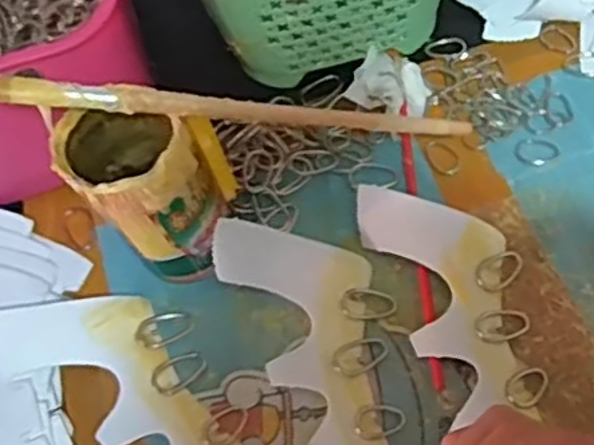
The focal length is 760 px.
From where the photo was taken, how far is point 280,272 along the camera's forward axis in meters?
0.480

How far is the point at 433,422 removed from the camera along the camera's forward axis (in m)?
0.429

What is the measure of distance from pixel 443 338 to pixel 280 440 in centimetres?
11.3

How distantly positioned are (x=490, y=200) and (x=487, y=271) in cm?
5.4

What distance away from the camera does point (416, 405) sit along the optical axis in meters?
0.438

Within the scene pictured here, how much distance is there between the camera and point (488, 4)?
0.553 metres

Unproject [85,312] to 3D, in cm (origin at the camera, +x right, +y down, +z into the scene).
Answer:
(-12.4, 5.6, 48.5)

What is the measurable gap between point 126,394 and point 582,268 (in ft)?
0.951

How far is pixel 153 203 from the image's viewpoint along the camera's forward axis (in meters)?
0.415

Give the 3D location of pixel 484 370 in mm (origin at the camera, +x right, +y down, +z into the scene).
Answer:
(112, 88, 434)

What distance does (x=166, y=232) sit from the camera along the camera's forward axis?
443 millimetres

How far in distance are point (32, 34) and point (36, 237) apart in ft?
0.424

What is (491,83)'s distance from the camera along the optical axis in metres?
0.528

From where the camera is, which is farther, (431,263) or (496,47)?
(496,47)

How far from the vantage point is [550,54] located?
0.536 meters

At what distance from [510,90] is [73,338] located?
0.330 meters

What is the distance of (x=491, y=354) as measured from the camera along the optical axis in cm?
44.0

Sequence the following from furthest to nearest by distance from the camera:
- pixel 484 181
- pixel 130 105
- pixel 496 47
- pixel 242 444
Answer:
1. pixel 496 47
2. pixel 484 181
3. pixel 242 444
4. pixel 130 105

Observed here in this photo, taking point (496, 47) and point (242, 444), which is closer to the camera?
point (242, 444)

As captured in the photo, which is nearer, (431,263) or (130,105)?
(130,105)

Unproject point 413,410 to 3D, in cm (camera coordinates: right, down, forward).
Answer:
(7.0, 11.1, 43.7)

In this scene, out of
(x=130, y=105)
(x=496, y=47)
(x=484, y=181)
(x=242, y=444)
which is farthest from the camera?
(x=496, y=47)

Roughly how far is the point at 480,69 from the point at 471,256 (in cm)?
15.3
